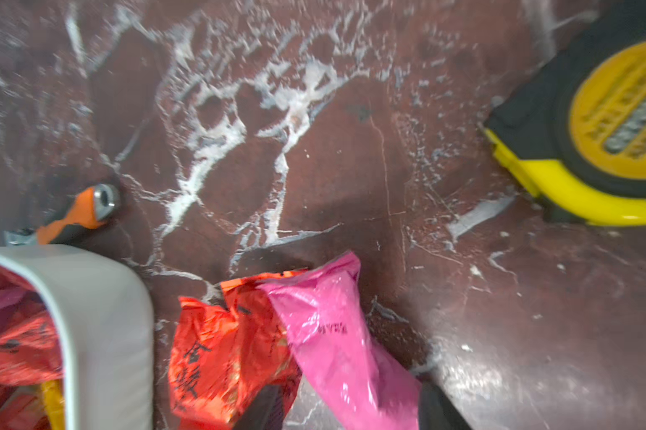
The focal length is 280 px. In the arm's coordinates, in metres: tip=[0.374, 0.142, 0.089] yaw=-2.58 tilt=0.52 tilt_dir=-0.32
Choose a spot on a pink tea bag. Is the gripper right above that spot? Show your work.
Pink tea bag: at (336, 350)
Going straight down, the gripper lands at: (371, 360)
Offset right in the image ~ -0.020 m
Offset up in the image ~ -0.003 m
Image right, in the arm's axes = (cos(yaw), sin(yaw)) = (cos(-2.58), sin(-2.58)) = (-0.846, -0.533)
Image up, in the arm's axes = (-sin(yaw), cos(yaw)) = (0.533, -0.846)
Move = offset right * image right + offset up * image up = -0.020 * (-0.846, -0.533) + (-0.003) * (0.533, -0.846) = (0.015, 0.013) m
Goal = tip + move = (0.374, 0.142) + (0.015, 0.013) = (0.389, 0.155) m
Distance to move = sqrt(0.015**2 + 0.013**2) = 0.01985 m
Lined up (within 0.02 m)? 0.01985 < 0.02, so yes
